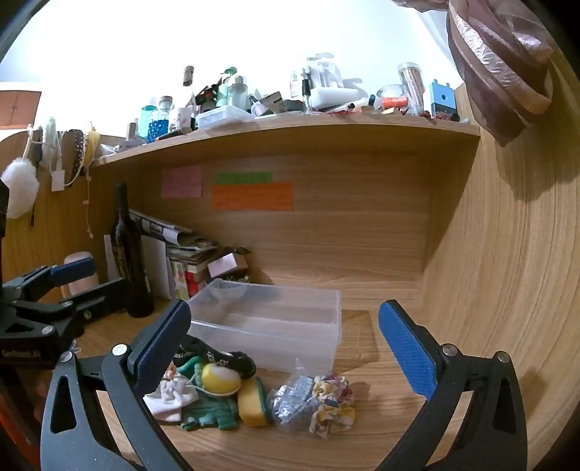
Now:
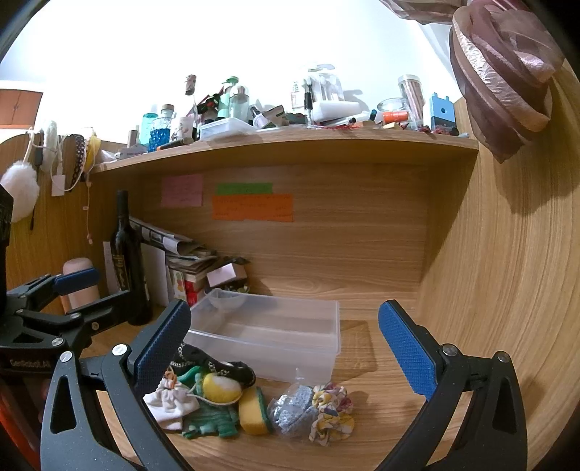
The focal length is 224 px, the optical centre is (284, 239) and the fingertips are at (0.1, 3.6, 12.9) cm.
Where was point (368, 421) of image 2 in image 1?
[370, 413]
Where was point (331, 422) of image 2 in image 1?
[331, 413]
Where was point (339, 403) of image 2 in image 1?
[339, 394]
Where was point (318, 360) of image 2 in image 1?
[318, 350]
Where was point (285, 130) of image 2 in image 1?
[283, 117]
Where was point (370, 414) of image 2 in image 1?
[371, 406]
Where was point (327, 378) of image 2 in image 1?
[327, 368]
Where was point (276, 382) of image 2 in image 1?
[276, 373]
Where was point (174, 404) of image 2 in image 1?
[173, 395]
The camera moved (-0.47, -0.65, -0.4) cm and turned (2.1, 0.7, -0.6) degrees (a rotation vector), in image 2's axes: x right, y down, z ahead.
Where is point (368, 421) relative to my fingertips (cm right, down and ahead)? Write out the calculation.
Match in image 1: (370, 413)
Lens distortion: too large to triangulate
Depth ~ 20.0 cm
Right of the camera ~ 10.8 cm
Down from the camera ~ 23.3 cm
Offset = (right, down, depth) - fingertips = (10.8, 23.3, 20.0) - (0.1, 3.6, 12.9) = (10.7, 19.7, 7.1) cm
Between the fingers? no
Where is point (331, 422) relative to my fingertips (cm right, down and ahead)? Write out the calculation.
Match in image 1: (331, 413)
Lens distortion: too large to triangulate
Depth ~ 17.0 cm
Right of the camera ~ 4.9 cm
Down from the camera ~ 18.9 cm
Offset = (right, down, depth) - fingertips = (4.9, 18.9, 17.0) - (0.1, 3.6, 12.9) = (4.8, 15.3, 4.1) cm
Between the fingers? no
